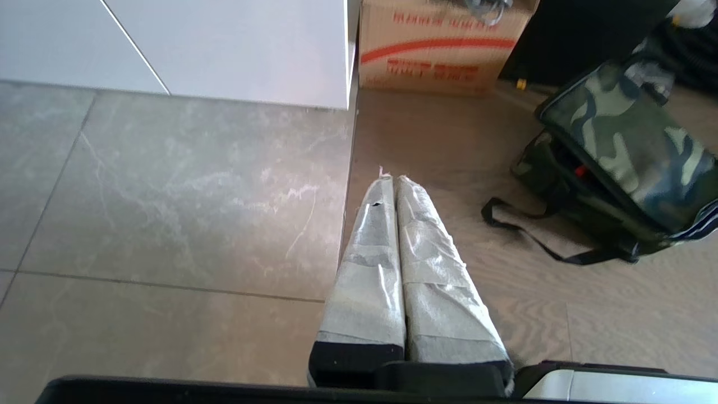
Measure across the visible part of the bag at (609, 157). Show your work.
Physical size ≈ 33.2 cm
Endpoints: (581, 78), (644, 254)
Apparent size = √((644 − 581)² + (254 − 78)²) = 187 px
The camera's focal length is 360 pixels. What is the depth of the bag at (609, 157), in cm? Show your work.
Distance = focal length × physical size / apparent size = 360 × 33.2 / 187 = 63.9 cm
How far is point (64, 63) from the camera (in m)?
0.65
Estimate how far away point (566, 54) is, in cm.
76.0
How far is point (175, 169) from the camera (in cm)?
75.5
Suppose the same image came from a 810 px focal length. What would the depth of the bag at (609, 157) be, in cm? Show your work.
Distance = focal length × physical size / apparent size = 810 × 33.2 / 187 = 143.8 cm
